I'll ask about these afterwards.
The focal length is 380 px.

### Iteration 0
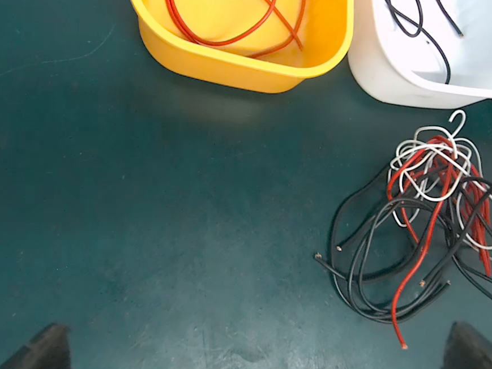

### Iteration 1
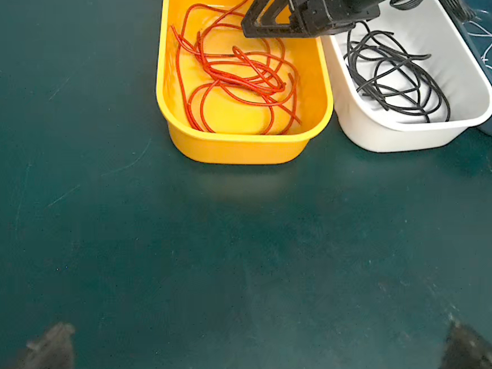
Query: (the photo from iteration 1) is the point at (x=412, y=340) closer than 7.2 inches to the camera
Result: Nope.
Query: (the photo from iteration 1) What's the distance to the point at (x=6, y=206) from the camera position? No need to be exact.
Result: About 13 inches.
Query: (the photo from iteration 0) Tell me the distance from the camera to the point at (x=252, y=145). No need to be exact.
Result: About 12 inches.
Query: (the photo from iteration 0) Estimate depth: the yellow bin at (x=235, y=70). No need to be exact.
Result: About 10 inches.
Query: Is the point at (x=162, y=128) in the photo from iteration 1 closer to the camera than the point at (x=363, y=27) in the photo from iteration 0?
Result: Nope.
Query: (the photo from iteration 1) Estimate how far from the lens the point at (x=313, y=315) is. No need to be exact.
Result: About 13 inches.
